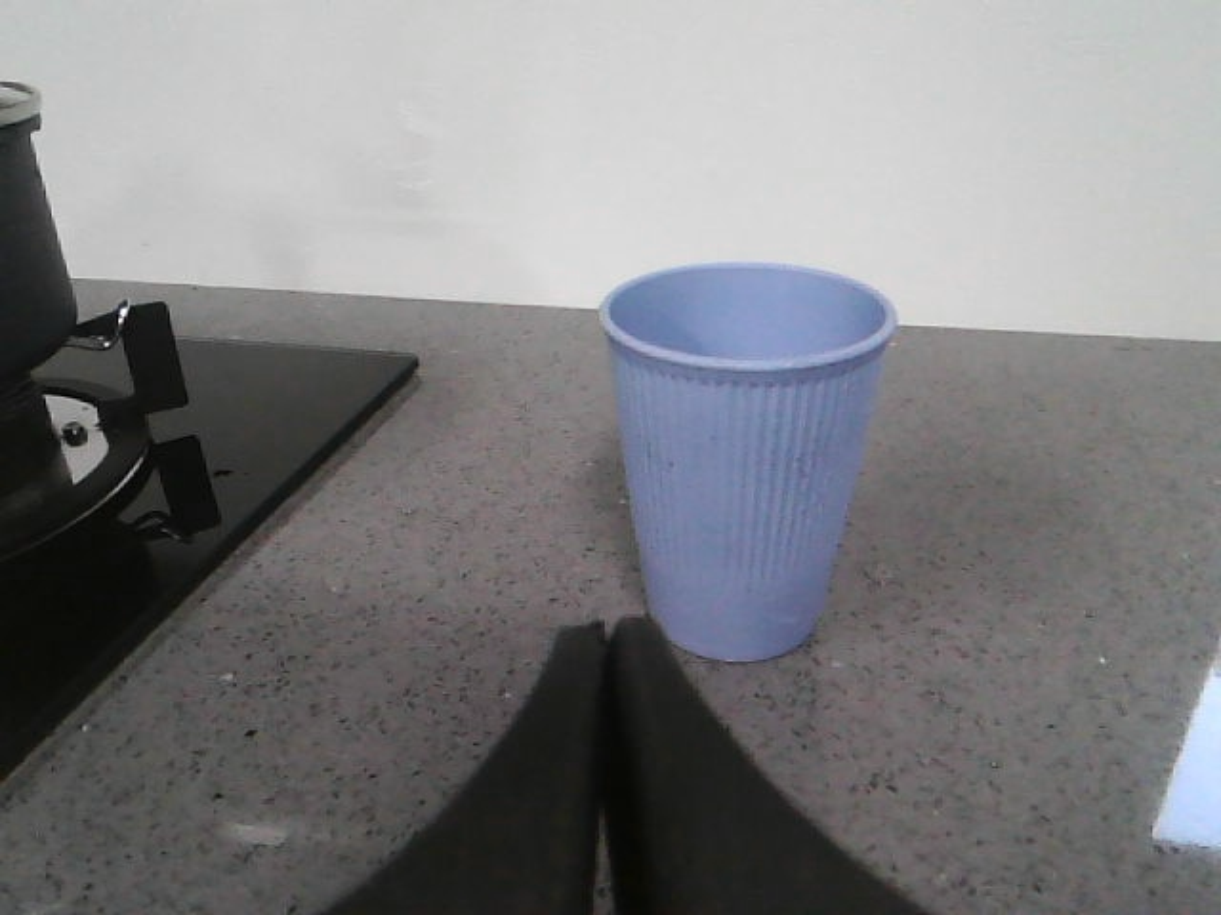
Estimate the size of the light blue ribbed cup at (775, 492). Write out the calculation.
Real span ≈ 12.1 cm
Endpoints: (740, 263), (799, 642)
Apparent span = √((799 − 740)² + (642 − 263)²) = 384 px
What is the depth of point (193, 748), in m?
0.264
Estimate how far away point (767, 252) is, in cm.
52.8
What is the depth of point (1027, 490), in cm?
37.5
